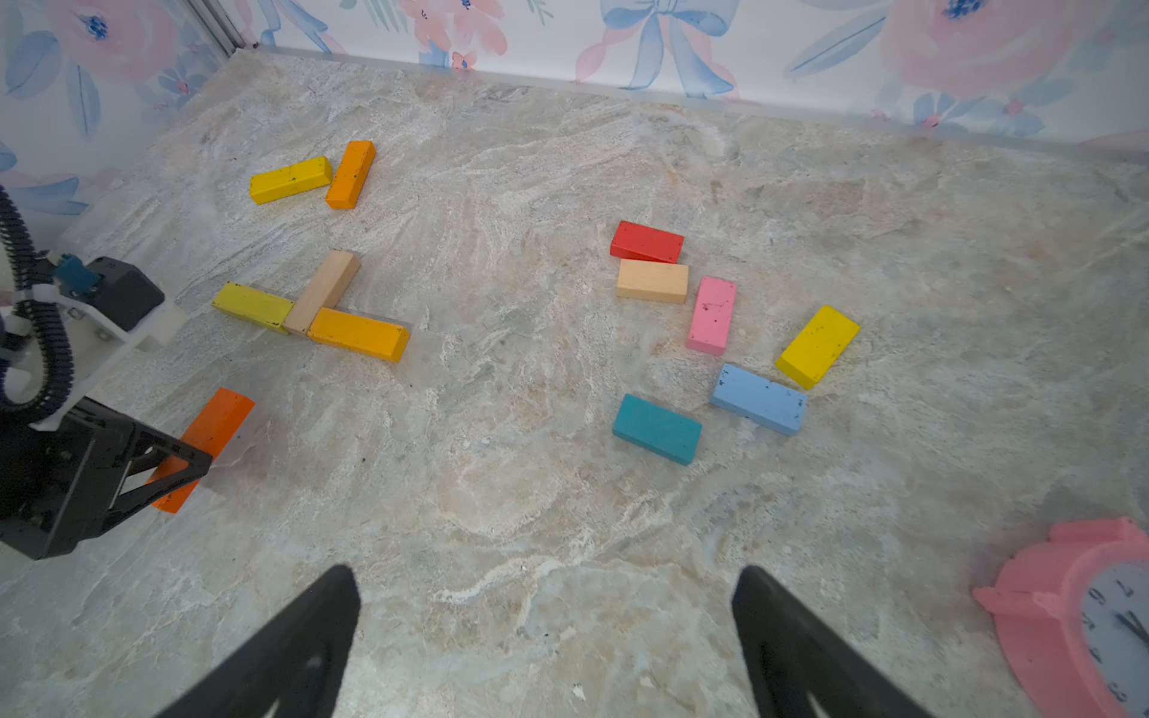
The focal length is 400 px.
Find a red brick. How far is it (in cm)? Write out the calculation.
Pixel: (647, 241)
Edges: (614, 238), (679, 254)
Span in pixels = sqrt((679 - 614)**2 + (254 - 238)**2) = 67 px
Physical span ~ 6.1 cm
Distance from the camera = focal length * physical span / span in pixels = 400 * 6.1 / 67 = 36.4 cm
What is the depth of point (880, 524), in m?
0.272
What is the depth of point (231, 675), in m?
0.064
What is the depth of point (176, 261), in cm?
44.8
